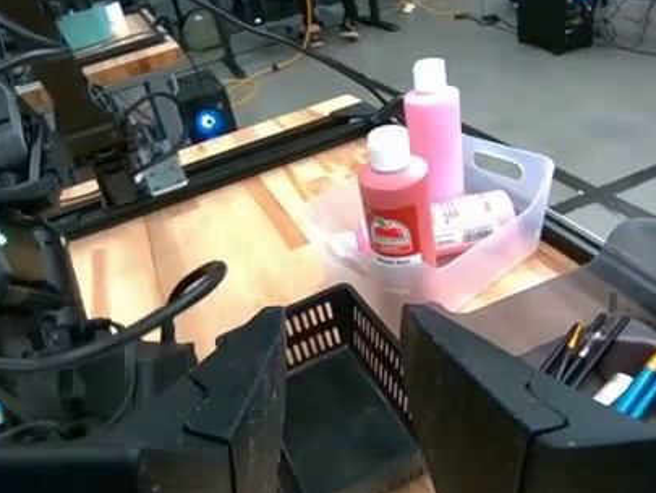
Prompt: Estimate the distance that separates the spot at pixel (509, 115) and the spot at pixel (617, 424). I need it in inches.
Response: Around 117.9 in, point to point.

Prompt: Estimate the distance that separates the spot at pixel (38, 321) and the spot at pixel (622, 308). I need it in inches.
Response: Around 15.5 in, point to point.

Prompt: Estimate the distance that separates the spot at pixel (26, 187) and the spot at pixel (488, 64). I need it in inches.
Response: Around 145.0 in, point to point.

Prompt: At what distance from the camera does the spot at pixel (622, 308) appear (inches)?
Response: 15.8 in.

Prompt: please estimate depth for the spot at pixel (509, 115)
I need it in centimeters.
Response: Its depth is about 282.5 cm.

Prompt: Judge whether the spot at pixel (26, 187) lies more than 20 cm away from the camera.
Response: Yes.

